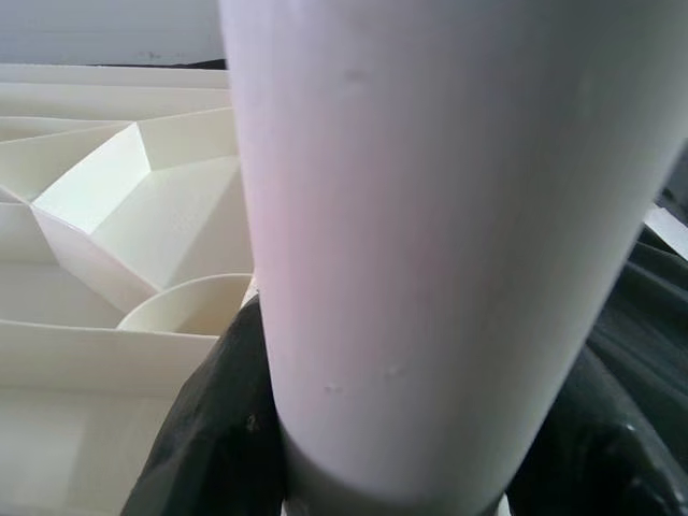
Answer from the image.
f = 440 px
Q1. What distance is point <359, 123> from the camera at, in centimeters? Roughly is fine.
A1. 5 centimeters

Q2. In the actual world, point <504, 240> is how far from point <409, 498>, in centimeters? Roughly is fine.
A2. 4 centimeters

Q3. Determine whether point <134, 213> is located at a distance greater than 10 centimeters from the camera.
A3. yep

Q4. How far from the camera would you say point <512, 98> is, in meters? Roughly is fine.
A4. 0.04 meters

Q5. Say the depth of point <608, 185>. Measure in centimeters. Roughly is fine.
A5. 5 centimeters

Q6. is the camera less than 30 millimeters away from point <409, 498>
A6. nope

